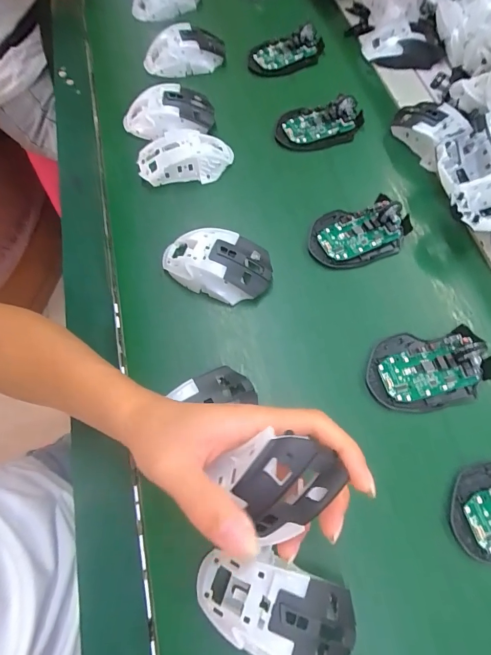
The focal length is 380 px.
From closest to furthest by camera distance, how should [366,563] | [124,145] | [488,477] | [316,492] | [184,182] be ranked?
[316,492] → [488,477] → [366,563] → [184,182] → [124,145]

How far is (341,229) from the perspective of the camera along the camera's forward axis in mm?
417

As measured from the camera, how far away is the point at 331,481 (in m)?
0.201

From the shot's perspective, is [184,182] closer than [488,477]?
No

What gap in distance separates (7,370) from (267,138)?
0.410 metres

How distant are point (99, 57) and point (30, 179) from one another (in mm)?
360

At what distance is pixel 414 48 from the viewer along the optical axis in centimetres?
52.1

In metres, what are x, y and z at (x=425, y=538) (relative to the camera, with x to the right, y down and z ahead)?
(0.170, 0.199, 0.354)

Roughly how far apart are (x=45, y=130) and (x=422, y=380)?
2.694 feet

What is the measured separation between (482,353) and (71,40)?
0.762 m

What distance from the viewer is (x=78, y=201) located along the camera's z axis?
0.458 metres

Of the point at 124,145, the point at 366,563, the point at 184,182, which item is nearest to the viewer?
the point at 366,563

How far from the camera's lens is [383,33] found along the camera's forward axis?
0.539 meters

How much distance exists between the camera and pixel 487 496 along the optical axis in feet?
1.010

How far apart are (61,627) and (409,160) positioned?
2.096 ft

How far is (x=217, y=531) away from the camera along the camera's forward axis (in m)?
0.175

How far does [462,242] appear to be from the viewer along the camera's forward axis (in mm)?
443

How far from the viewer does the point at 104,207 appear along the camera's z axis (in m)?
0.453

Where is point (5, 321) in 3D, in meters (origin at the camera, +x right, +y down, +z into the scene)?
(-0.212, -0.006, 0.331)

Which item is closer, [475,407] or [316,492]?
[316,492]

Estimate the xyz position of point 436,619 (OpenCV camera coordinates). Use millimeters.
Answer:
(175, 267, 343)

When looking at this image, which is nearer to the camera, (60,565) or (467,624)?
(467,624)

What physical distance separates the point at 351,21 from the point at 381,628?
2.588 ft
